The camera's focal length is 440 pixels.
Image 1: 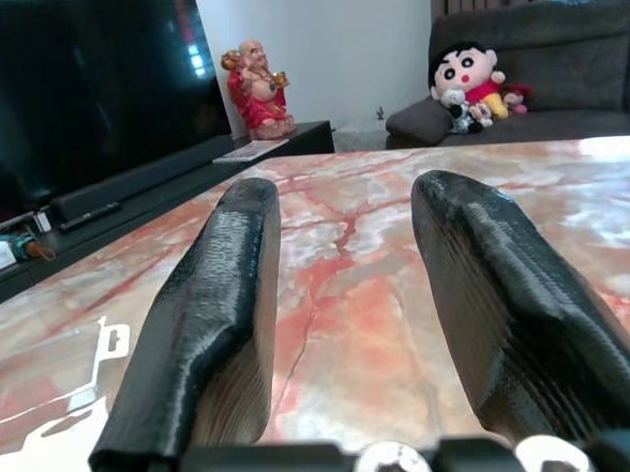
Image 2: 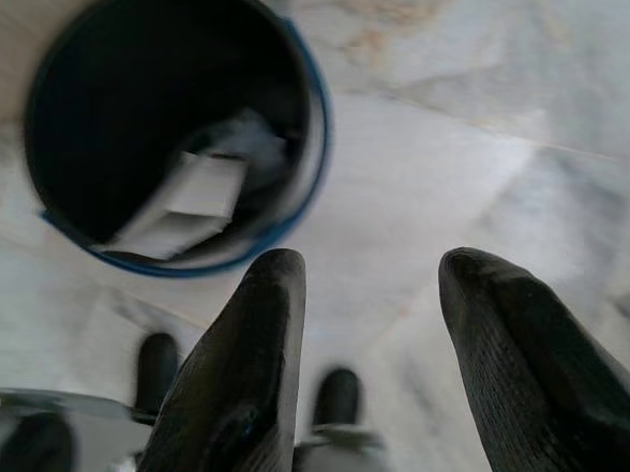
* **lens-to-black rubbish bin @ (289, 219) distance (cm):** 43
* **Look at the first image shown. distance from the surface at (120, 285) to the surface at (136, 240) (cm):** 14
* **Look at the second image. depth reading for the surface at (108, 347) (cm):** 64
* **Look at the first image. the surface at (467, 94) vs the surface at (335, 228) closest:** surface at (335, 228)
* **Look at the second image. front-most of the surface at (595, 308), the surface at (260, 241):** surface at (260, 241)
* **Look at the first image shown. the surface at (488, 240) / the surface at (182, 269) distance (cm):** 5
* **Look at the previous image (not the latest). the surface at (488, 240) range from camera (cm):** 7
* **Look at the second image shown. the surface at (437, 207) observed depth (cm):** 63
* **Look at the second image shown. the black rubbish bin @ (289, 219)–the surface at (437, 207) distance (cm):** 29
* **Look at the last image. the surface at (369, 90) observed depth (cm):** 65
